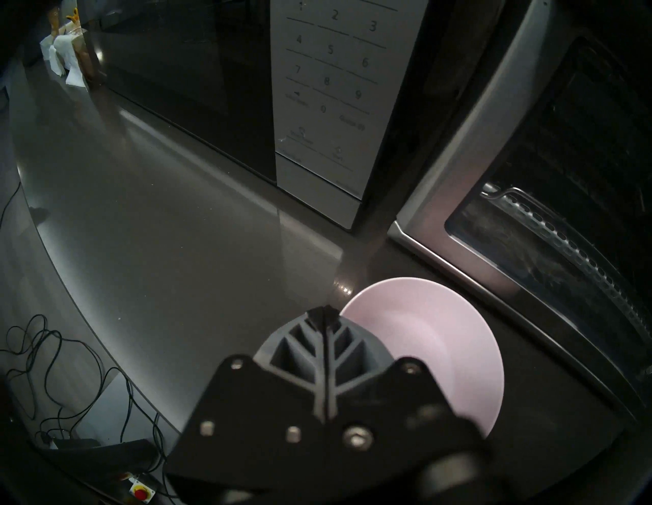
Which lies at the greater depth: the control strip @ column 328, row 87 or pixel column 341, row 183?
=> Pixel column 341, row 183 lies farther out.
Which lies at the greater depth: pixel column 340, row 263 or pixel column 477, row 378?
=> Pixel column 340, row 263 lies farther out.
Which lies at the greater depth: pixel column 323, row 77 or pixel column 499, row 51?
=> Pixel column 323, row 77 lies farther out.
